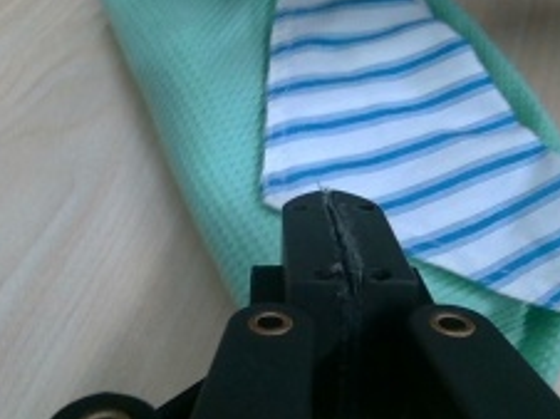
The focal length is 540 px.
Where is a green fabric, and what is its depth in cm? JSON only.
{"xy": [189, 13], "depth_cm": 16.4}
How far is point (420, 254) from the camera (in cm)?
13.6
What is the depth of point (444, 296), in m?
0.136
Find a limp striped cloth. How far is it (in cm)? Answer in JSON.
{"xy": [395, 130], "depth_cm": 15.5}
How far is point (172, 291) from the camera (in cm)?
15.2
